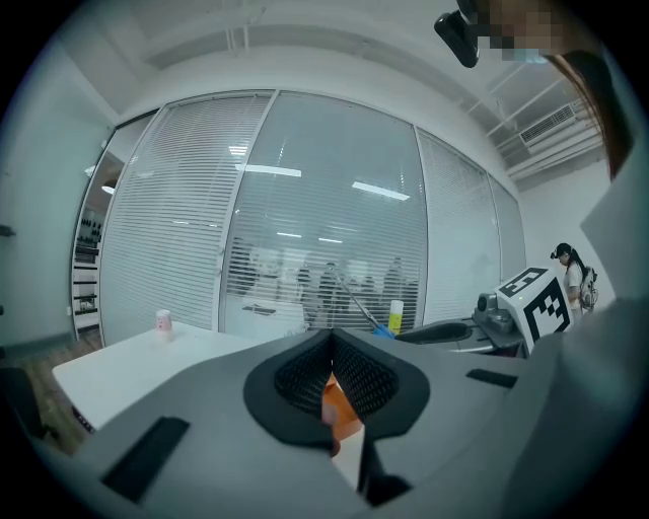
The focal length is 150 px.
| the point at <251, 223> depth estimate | 66.6 cm |
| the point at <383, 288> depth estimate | 75.5 cm |
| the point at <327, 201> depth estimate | 74.1 cm |
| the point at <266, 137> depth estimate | 71.0 cm |
